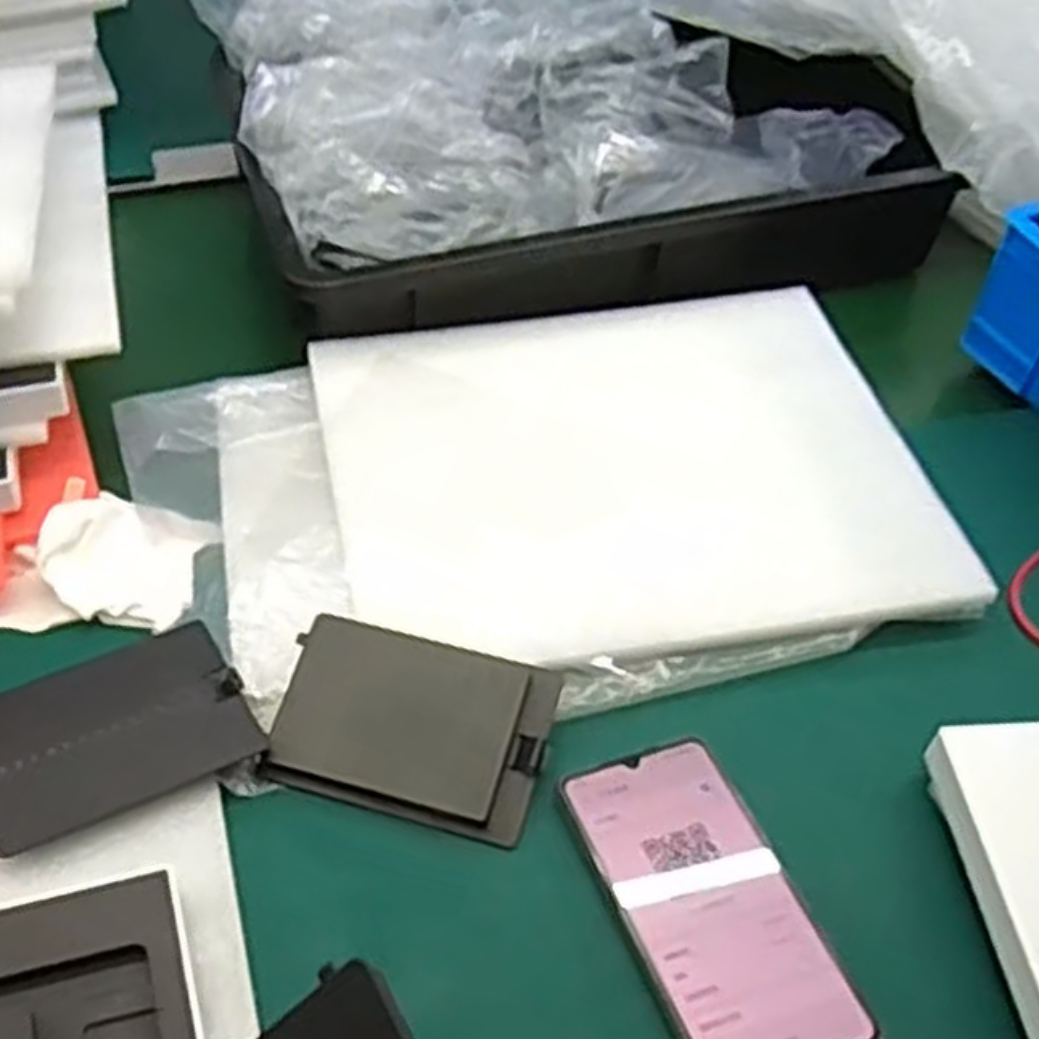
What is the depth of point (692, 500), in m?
0.604
